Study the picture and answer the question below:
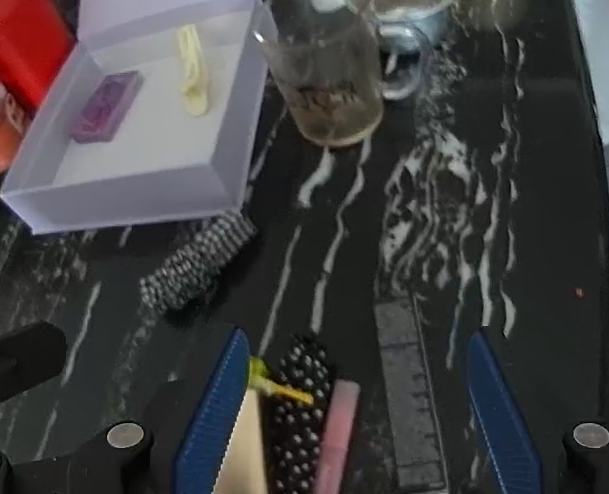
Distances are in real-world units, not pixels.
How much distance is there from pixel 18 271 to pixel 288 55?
32.0 cm

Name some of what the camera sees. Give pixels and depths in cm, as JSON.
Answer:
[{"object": "pink bar", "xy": [328, 489], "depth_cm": 25.9}, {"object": "black ruler", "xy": [409, 407], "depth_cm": 26.5}]

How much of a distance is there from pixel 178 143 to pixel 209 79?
8.3 centimetres

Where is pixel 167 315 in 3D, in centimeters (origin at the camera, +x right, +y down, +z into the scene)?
(-10.0, 5.1, 36.0)

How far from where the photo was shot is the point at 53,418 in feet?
1.113

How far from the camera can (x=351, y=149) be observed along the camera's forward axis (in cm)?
39.6

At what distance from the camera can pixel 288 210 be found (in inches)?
15.00

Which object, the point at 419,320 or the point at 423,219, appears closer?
the point at 419,320

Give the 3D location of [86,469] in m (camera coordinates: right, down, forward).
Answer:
(-0.036, 0.036, 0.072)

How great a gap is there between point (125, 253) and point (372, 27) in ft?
0.852

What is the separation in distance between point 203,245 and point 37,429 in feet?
0.651

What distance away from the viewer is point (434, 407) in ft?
0.864

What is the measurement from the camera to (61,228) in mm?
434

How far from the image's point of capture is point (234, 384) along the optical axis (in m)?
0.110

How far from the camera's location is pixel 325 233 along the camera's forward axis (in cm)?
36.1

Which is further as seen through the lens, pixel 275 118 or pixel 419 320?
pixel 275 118

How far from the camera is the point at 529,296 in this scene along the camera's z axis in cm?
29.6

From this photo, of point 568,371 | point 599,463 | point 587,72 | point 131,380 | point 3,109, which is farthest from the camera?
point 3,109
